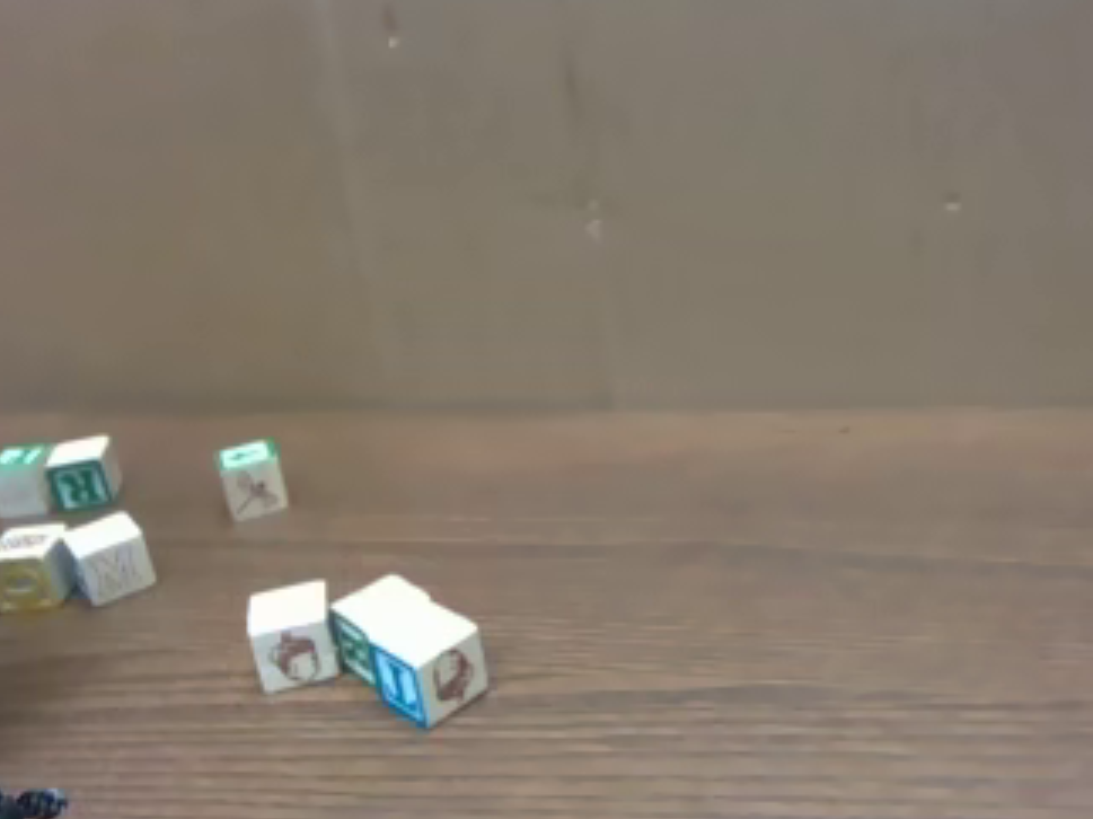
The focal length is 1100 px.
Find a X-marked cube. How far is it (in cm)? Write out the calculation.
Pixel: (285, 614)
Edge pixels: (281, 590), (301, 686)
Size in the image = √((301 - 281)² + (686 - 590)²) = 98 px
True size ≈ 3.9 cm
Distance from the camera = focal length · true size / size in the image = 1100 · 3.9 / 98 = 43.8 cm
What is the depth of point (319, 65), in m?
0.615
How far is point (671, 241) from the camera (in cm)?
60.8
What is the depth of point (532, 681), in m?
0.426
